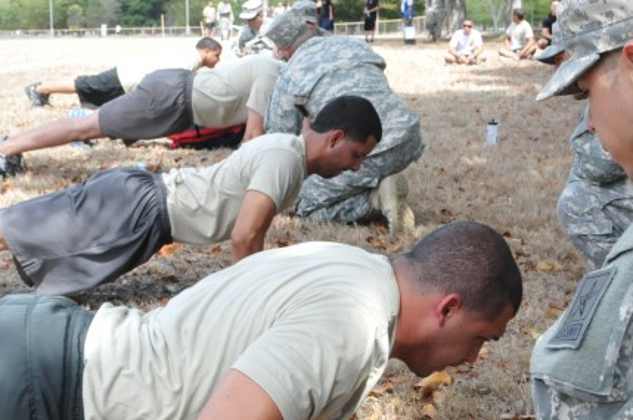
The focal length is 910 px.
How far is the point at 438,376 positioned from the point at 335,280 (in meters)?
1.76

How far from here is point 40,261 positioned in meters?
4.41

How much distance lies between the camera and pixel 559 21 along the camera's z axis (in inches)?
72.7

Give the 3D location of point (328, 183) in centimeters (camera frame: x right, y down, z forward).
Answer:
(8, -18, 627)

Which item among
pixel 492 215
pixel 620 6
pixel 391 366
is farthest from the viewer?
pixel 492 215

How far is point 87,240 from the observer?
174 inches

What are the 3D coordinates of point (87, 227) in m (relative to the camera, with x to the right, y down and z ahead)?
(-1.09, 0.09, 4.43)

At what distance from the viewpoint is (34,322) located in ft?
7.85

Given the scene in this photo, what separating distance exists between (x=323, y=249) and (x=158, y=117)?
17.1 ft

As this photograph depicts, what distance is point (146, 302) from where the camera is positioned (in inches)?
188

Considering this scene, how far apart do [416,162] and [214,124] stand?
1.75m

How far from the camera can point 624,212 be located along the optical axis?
13.1 ft

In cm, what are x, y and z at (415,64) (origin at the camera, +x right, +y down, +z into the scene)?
(206, -304, 1894)

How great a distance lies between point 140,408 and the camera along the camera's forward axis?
231 cm

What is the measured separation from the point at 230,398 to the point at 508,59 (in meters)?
18.5

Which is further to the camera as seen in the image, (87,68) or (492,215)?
(87,68)

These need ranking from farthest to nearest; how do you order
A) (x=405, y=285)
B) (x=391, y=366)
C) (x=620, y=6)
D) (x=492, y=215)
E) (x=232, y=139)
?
1. (x=232, y=139)
2. (x=492, y=215)
3. (x=391, y=366)
4. (x=405, y=285)
5. (x=620, y=6)

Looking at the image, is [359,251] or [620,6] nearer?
[620,6]

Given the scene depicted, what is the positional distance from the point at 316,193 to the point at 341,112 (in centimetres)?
182

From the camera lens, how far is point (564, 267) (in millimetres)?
5204

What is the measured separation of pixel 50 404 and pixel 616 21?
1609 millimetres

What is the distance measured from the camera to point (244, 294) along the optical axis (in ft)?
7.52

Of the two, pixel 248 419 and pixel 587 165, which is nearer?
pixel 248 419
